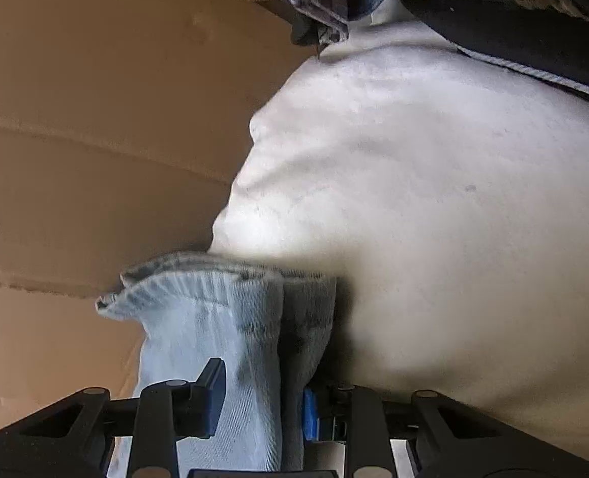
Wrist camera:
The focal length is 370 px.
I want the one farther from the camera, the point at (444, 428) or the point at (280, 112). point at (280, 112)
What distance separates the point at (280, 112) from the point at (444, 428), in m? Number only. 0.148
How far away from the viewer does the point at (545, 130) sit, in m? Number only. 0.087
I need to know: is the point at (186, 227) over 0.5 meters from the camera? no
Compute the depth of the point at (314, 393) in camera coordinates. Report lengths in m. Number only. 0.099
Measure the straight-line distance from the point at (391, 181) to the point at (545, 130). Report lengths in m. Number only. 0.056
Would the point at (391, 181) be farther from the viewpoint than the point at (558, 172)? yes
